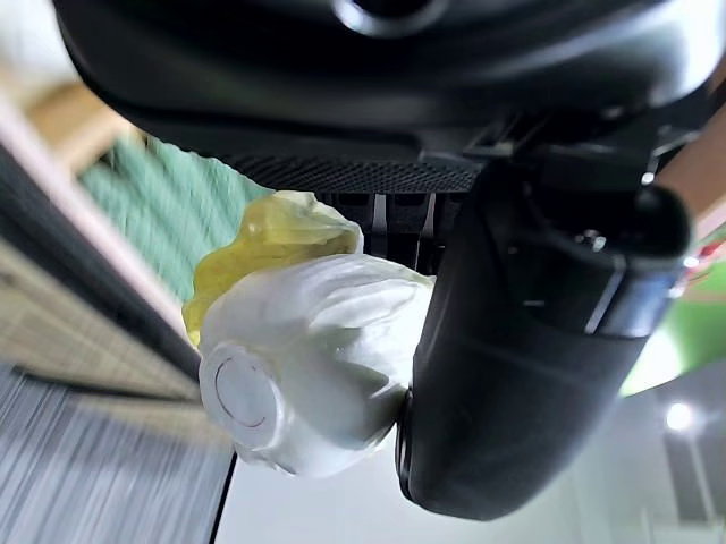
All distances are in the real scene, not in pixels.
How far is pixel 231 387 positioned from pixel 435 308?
0.062 m

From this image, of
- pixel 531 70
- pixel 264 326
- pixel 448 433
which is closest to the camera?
pixel 531 70

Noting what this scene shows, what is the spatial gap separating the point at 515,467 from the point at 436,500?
0.022m

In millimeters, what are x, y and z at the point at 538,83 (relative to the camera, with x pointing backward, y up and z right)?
(-45, 27, 21)

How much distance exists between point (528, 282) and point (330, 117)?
38 millimetres

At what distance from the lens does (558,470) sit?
0.065m

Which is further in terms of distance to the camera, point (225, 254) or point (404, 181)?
point (225, 254)

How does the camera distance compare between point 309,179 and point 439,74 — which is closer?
point 439,74

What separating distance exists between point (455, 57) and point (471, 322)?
38mm

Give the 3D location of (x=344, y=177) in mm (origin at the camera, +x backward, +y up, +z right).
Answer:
(-67, 21, -7)

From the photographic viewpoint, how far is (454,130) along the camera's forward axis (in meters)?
0.052

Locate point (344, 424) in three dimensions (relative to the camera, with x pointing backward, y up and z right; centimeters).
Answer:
(-8.6, -3.5, -0.9)

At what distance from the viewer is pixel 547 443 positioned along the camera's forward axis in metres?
0.061

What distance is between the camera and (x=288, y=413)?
88mm

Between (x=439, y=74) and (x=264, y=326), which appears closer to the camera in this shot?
(x=439, y=74)

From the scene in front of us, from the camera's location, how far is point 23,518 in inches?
36.87

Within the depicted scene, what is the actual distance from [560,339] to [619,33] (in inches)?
1.54

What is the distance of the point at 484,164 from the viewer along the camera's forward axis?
5.9cm

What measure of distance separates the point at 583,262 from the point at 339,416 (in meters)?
0.066

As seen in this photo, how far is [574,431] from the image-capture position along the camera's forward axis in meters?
0.059

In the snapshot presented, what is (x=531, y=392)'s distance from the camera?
56mm

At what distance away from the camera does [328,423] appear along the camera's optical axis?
0.087 metres

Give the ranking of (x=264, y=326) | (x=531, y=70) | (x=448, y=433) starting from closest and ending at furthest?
(x=531, y=70) → (x=448, y=433) → (x=264, y=326)
